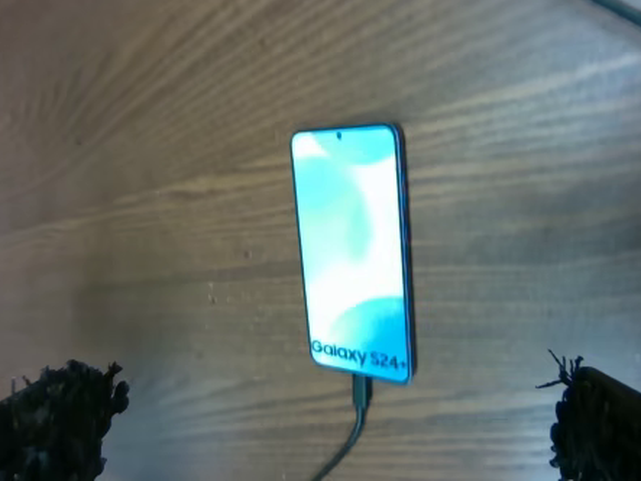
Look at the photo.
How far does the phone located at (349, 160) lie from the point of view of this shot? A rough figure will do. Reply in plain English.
In this image, the depth of the phone located at (349, 160) is roughly 28 cm.
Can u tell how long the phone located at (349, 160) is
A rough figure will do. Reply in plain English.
The estimated length of the phone located at (349, 160) is 16 cm.
